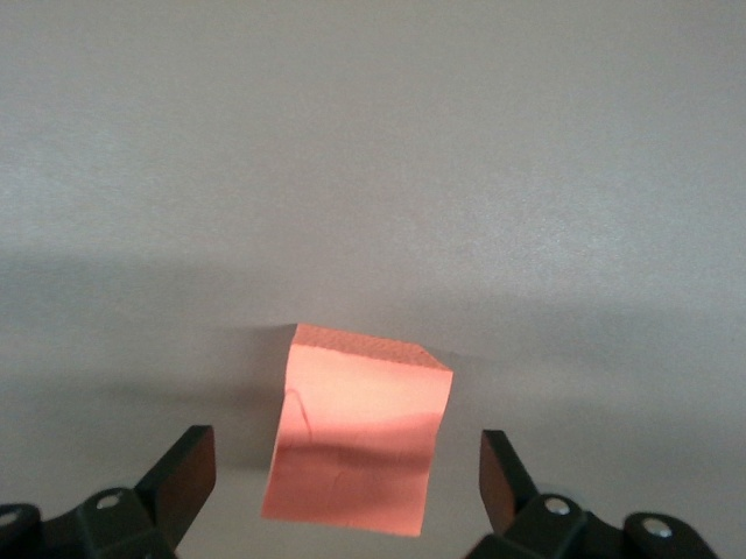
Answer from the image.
Where's the orange block near (356, 450) relative to you, gripper frame, all three ways? In cm, please. A rough figure will do.
Right: 0 cm, up: 1 cm, back: 1 cm.
